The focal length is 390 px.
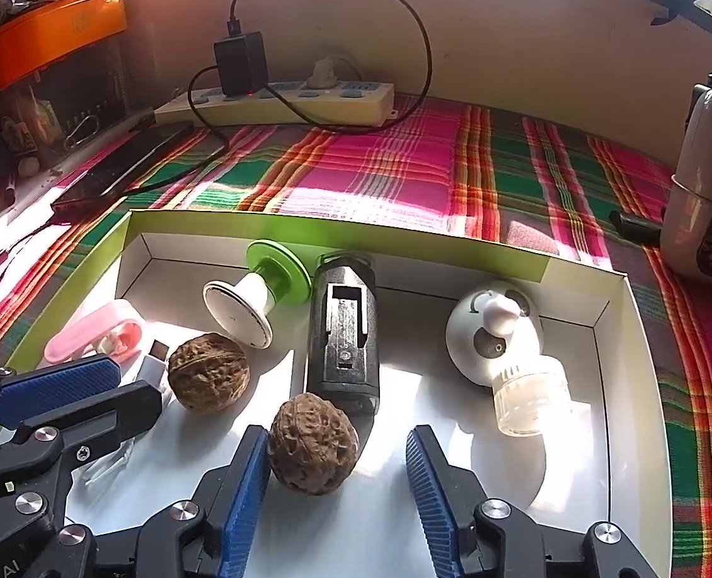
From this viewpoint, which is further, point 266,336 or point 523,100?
point 523,100

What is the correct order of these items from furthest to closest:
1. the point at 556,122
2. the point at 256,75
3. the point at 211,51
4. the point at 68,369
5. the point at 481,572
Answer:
the point at 211,51 → the point at 556,122 → the point at 256,75 → the point at 68,369 → the point at 481,572

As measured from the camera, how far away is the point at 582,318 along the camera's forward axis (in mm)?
158

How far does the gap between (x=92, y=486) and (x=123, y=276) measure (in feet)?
0.364

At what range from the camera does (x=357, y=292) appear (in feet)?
0.483

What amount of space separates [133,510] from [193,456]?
3.2 cm

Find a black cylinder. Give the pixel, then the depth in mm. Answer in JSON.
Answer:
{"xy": [343, 332], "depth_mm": 135}

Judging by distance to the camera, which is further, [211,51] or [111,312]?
[211,51]

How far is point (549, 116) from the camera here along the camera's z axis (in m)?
0.380

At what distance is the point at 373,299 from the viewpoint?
0.148m

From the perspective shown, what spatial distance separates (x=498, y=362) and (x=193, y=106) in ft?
1.236

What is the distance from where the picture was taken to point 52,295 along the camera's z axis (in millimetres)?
191

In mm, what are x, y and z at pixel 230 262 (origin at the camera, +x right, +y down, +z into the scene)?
(-63, -14, 189)

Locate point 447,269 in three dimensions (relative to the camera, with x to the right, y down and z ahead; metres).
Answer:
(0.039, -0.009, 0.162)

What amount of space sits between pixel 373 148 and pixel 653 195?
0.263 m

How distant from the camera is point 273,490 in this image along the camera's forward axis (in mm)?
114

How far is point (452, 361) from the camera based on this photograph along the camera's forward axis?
14.0 centimetres

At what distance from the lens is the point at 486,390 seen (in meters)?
0.140
